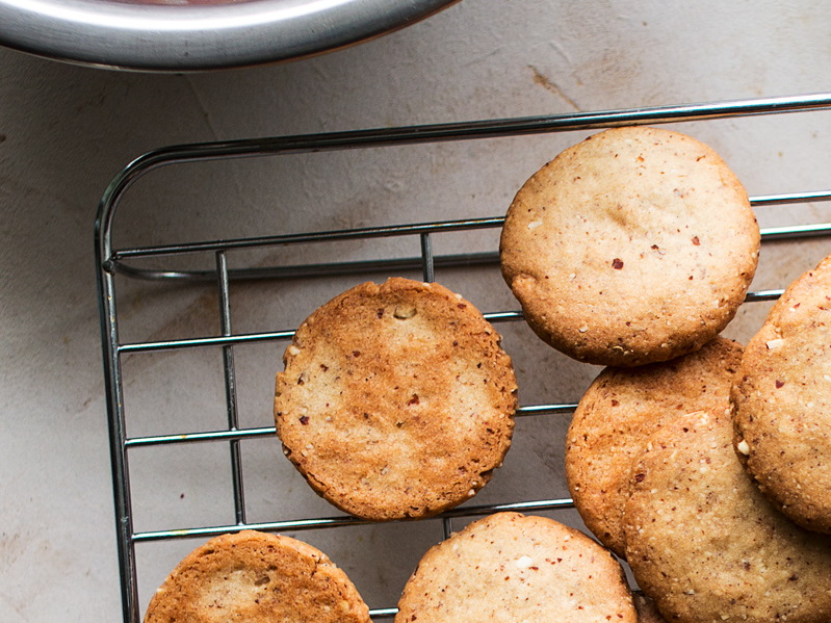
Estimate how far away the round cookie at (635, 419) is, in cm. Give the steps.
Opposite edges: (731, 340), (598, 541)
Physical span ≈ 5.3 cm
Span in pixels = sqrt((731 - 598)^2 + (541 - 340)^2) = 241 px
Focal length ≈ 3550 px
Distance = focal length * physical span / span in pixels = 3550 * 5.3 / 241 = 78.1 cm
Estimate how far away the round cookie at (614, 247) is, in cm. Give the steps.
Opposite edges: (500, 247), (759, 247)
Physical span ≈ 5.6 cm
Span in pixels = 759 - 500 = 259 px
Distance = focal length * physical span / span in pixels = 3550 * 5.6 / 259 = 76.8 cm
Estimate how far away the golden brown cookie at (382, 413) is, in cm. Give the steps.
Opposite edges: (274, 391), (518, 391)
Physical span ≈ 5.3 cm
Span in pixels = 518 - 274 = 244 px
Distance = focal length * physical span / span in pixels = 3550 * 5.3 / 244 = 77.1 cm
